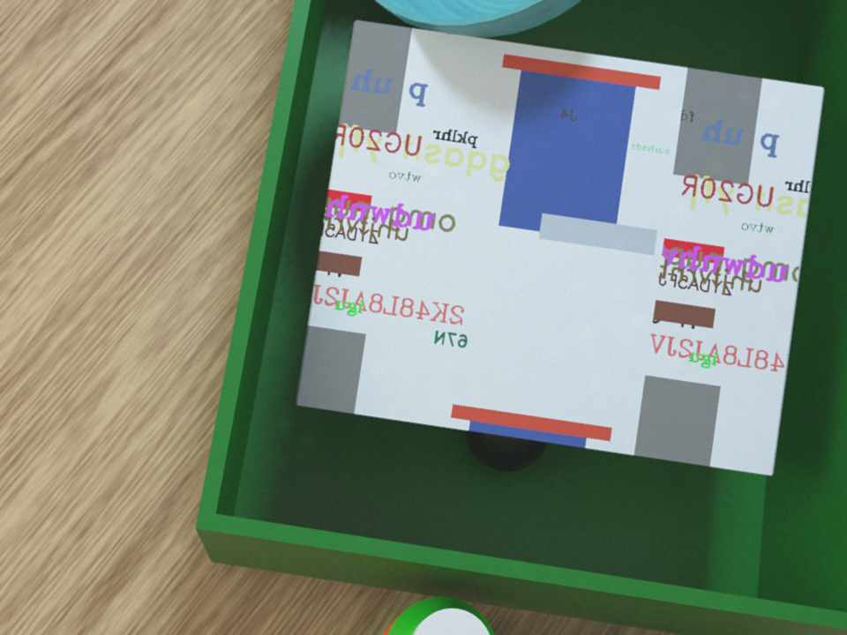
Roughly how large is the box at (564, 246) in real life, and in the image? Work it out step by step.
Physical span ≈ 19.7 cm
Endpoints: (325, 212), (798, 281)
Apparent span = √((798 − 325)² + (281 − 212)²) = 478 px
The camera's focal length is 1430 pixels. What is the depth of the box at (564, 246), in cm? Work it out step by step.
Depth = focal length × physical span ÷ apparent span = 1430 × 19.7 ÷ 478 = 58.9 cm
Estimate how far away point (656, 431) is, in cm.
58.4
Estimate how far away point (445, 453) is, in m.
0.674
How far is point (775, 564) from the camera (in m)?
0.650
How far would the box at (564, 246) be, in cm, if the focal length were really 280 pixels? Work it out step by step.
Depth = focal length × physical span ÷ apparent span = 280 × 19.7 ÷ 478 = 11.5 cm
